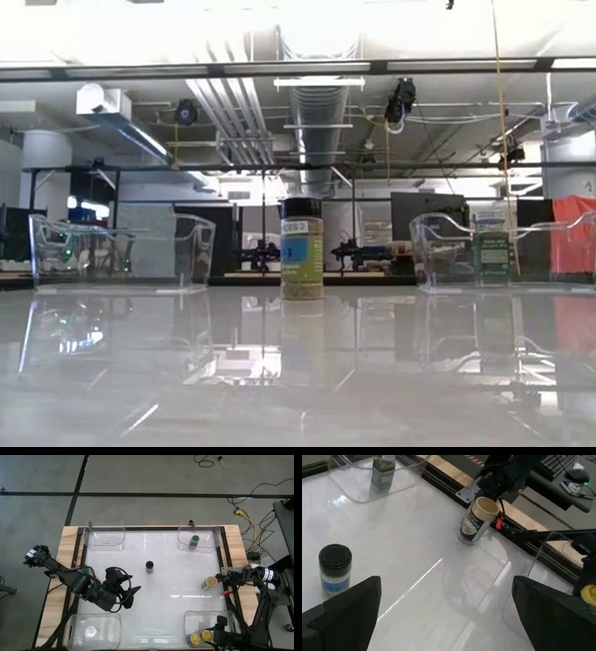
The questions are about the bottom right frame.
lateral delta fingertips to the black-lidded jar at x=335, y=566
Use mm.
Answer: Looks like 137 millimetres left.
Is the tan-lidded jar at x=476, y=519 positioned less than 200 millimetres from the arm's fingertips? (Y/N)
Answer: N
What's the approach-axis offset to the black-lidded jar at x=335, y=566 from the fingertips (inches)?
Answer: Still 7.0 inches.
